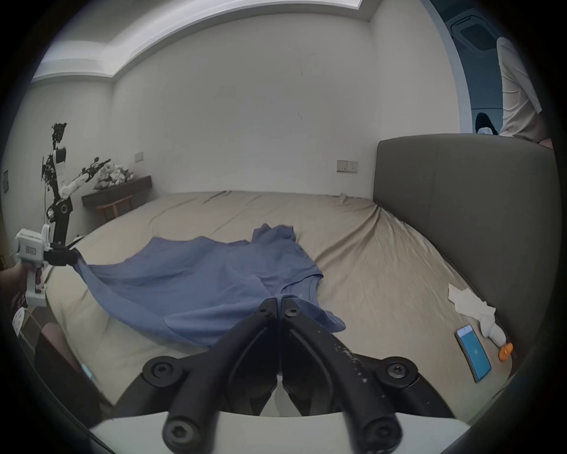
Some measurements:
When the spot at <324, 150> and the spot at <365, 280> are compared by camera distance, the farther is the spot at <324, 150>.
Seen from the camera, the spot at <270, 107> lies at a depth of 43.3 inches.
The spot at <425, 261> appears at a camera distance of 18.6 inches.
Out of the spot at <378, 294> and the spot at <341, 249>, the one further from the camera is the spot at <341, 249>.
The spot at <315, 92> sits 40.0 inches from the camera.
